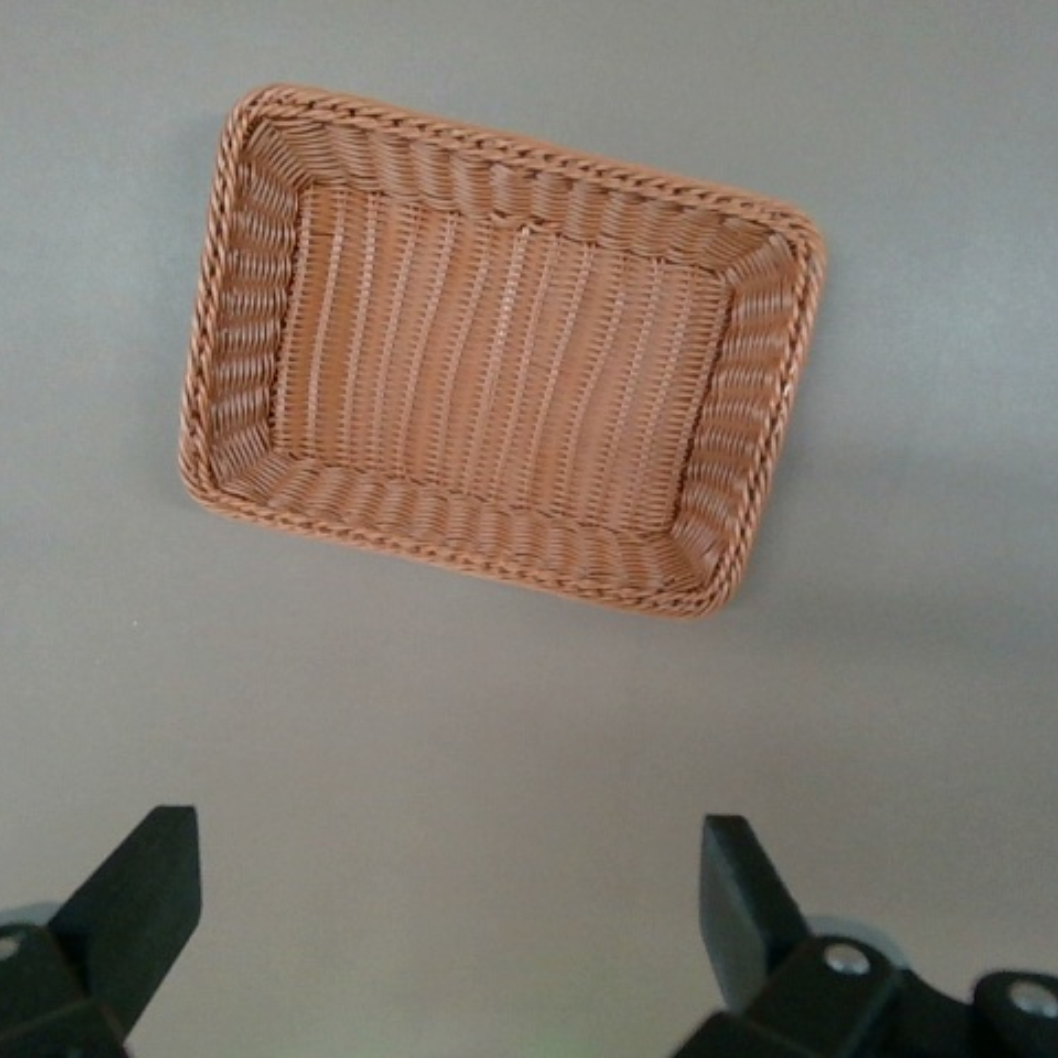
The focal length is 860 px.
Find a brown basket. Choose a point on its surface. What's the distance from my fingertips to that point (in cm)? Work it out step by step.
Where the fingertips would meet: pixel (451, 861), depth ≈ 16.4 cm
Brown basket: pixel (490, 353), depth ≈ 54.6 cm
Forward = object depth - fingertip depth = 54.6 - 16.4 = 38.2 cm
Right of the fingertips ≈ 0.1 cm
Down from the fingertips ≈ -18.0 cm
Straight-line distance = √(forward² + right² + down²) = √(38.2² + 0.1² + (-18.0)²) = 42.2 cm
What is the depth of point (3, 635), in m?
0.596
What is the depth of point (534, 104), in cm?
51.8
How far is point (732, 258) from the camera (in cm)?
51.0
